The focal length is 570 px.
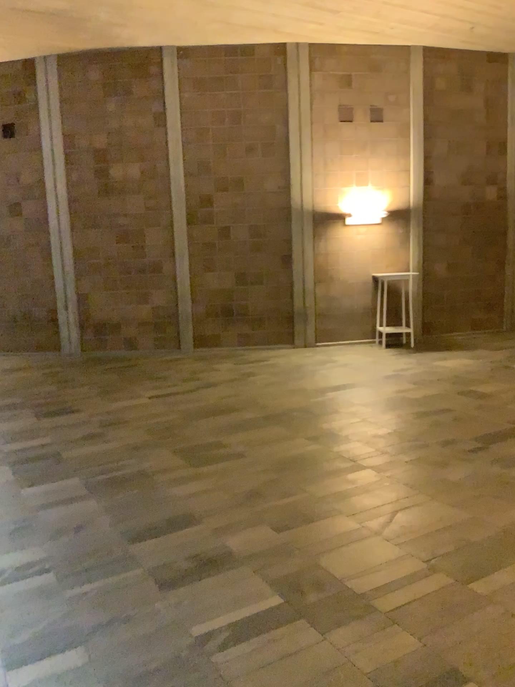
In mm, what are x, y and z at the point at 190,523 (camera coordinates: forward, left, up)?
(3350, 385, -1095)

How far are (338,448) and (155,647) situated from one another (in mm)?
2492

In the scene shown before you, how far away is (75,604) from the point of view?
2623mm

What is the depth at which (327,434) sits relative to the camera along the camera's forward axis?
16.0 feet

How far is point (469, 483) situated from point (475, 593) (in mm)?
1275

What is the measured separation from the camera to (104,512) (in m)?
3.54

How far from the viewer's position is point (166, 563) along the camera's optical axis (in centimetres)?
293

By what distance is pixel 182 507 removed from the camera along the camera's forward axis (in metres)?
3.57

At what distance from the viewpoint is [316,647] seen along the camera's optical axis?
2.28 meters

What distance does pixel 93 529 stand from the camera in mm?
3336

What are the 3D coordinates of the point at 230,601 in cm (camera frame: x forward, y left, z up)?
(259, 12, -120)

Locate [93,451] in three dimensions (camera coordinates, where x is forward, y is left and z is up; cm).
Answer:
(466, 132, -93)

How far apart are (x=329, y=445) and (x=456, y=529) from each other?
5.02ft

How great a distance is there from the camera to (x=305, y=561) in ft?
9.51

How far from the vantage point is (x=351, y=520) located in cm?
331
